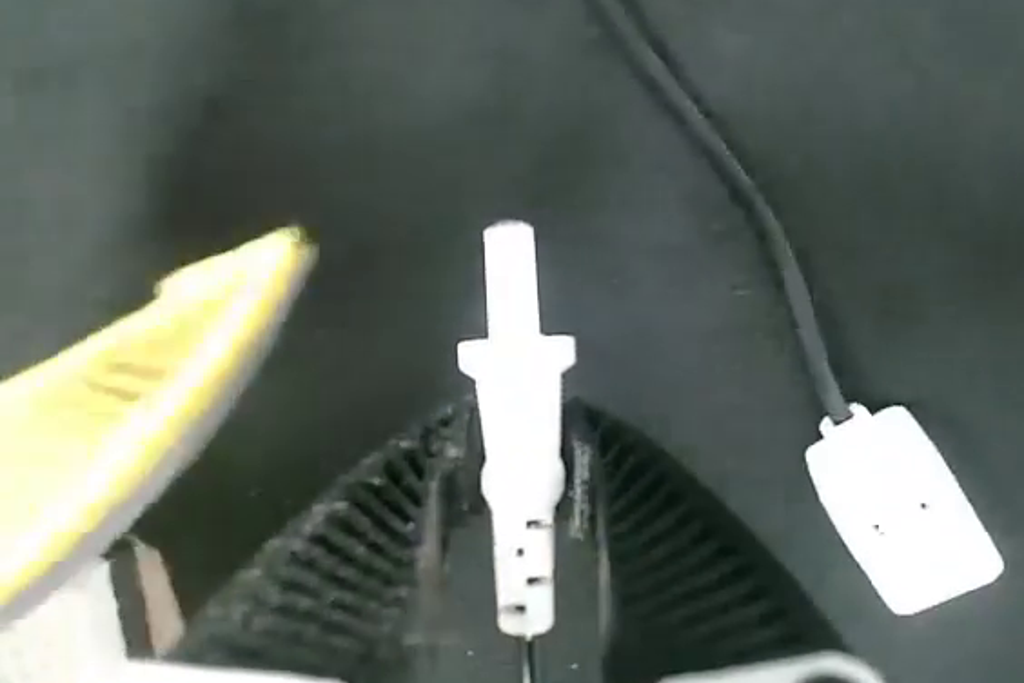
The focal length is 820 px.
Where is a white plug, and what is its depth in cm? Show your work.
Position in the image: (897, 505)
Opposite edges: (842, 539), (953, 474)
Size in the image = √((953 - 842)² + (539 - 474)²) = 129 px
Real size ≈ 3.0 cm
Depth = focal length × real size / size in the image = 820 × 3.0 / 129 = 19.1 cm
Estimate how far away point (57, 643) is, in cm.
23.3
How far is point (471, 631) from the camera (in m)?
0.243
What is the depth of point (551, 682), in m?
0.248
